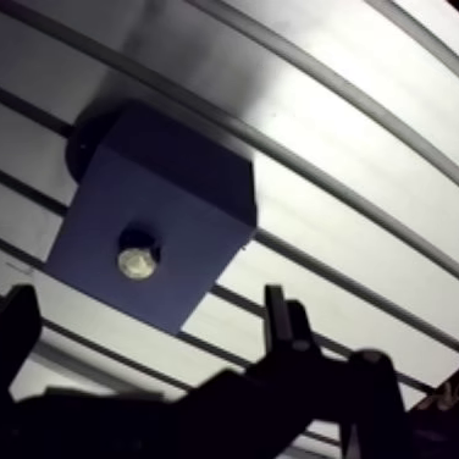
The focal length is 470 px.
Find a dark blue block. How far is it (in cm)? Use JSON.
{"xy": [166, 186], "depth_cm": 18.8}
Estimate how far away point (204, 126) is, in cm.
24.5
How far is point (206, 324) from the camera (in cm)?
32.2
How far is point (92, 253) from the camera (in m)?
0.20
